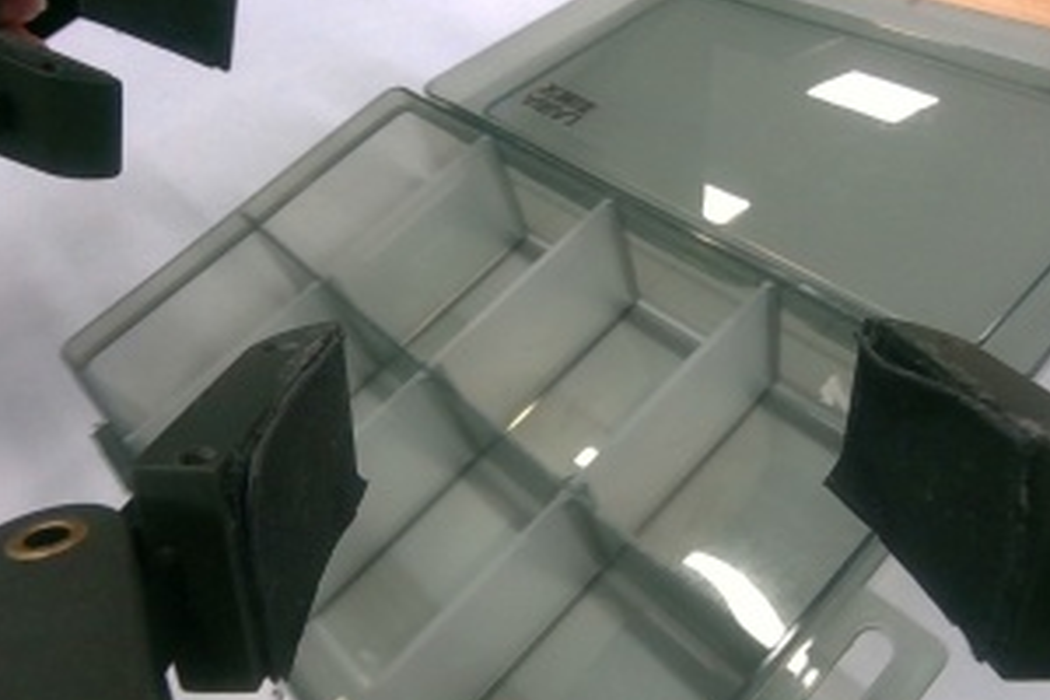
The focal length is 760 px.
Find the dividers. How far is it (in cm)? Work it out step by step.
Position in the image: (540, 313)
Opposite edges: (465, 399), (621, 243)
Apparent size = sqrt((621 - 465)^2 + (399 - 243)^2) = 221 px
Physical size: about 5.8 cm
Depth = focal length * physical size / apparent size = 760 * 5.8 / 221 = 19.9 cm
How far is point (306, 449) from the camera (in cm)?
8.4
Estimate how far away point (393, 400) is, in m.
0.173
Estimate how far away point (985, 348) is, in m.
0.187
